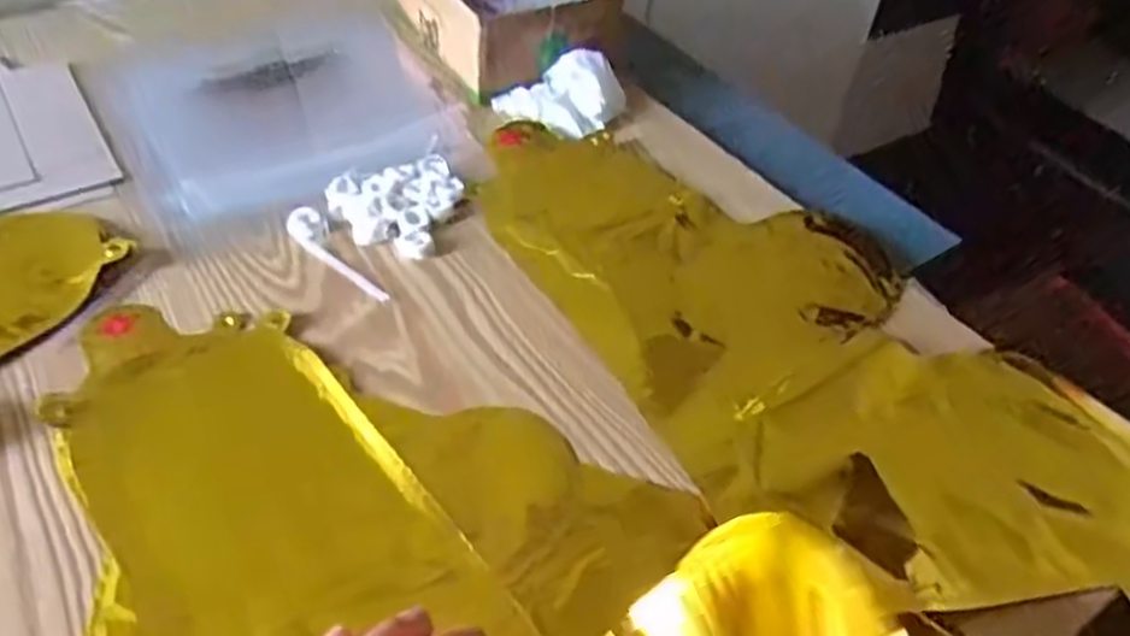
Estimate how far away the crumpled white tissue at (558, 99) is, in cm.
64.4
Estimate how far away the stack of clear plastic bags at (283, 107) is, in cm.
63.1
